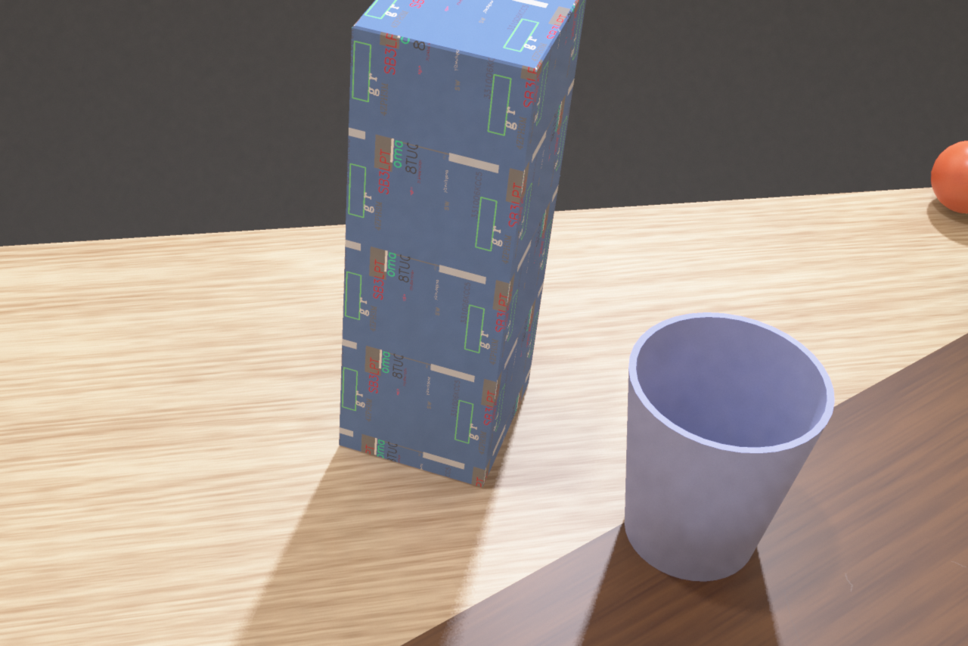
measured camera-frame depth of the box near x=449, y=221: 0.538 m
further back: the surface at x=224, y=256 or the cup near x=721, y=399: The surface at x=224, y=256
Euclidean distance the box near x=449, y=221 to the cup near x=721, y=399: 0.155 m
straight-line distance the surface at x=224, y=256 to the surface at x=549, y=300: 0.173 m
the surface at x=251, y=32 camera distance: 2.626 m
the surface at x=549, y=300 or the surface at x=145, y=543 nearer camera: The surface at x=145, y=543
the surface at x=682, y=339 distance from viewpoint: 0.588 m
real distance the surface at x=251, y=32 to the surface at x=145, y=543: 2.162 m
